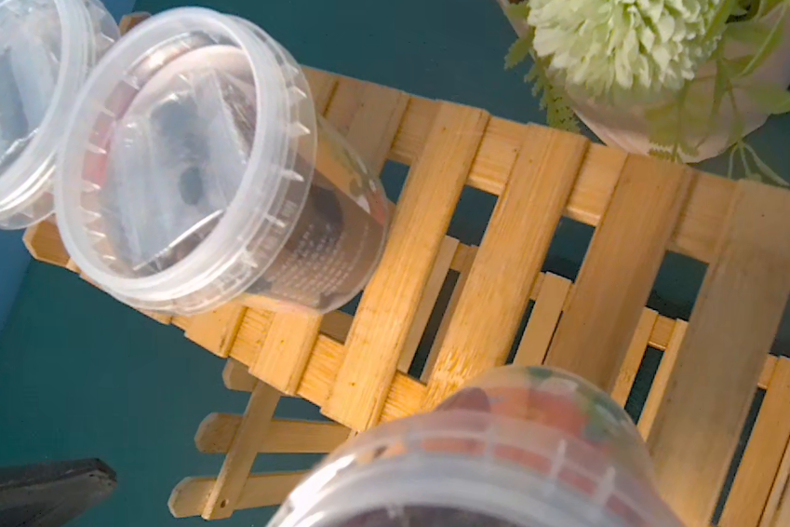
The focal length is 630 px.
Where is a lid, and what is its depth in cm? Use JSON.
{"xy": [185, 161], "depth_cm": 15.1}
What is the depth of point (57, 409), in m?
0.633
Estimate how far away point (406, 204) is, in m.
0.198
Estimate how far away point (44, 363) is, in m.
0.653
